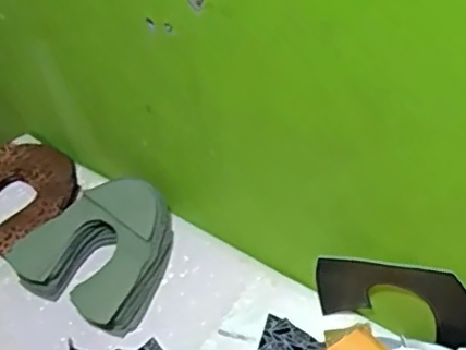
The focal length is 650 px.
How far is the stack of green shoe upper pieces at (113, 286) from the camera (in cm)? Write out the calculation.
Endpoints: (151, 185), (81, 316)
Physical span: about 17.7 cm
Span in the image = sqrt((151 - 81)^2 + (316 - 185)^2) = 149 px
Distance from the camera = focal length * physical span / span in the image = 650 * 17.7 / 149 = 77.2 cm
